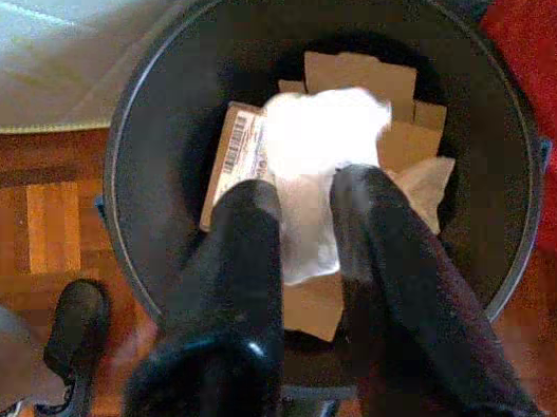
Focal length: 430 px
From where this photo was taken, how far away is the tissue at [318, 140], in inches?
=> 4.3in.
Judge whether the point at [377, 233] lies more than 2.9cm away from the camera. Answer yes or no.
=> Yes.
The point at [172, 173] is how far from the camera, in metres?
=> 0.376m.
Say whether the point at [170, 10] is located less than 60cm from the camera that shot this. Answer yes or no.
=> Yes.
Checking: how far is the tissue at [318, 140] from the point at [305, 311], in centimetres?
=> 26.9cm.
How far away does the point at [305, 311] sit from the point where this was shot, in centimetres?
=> 35.6cm.
